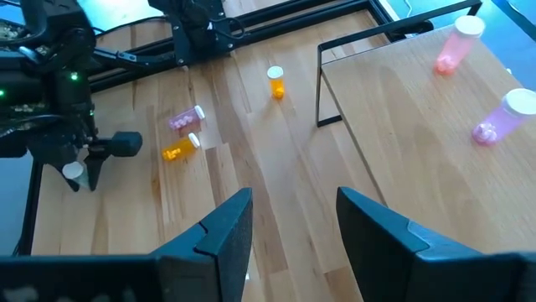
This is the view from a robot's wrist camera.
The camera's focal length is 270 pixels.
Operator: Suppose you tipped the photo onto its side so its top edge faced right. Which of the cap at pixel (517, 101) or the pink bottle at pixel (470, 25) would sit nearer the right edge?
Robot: The pink bottle
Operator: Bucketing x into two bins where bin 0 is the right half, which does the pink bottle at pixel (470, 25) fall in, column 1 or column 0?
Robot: Column 0
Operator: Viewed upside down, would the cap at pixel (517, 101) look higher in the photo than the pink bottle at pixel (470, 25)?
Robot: Yes
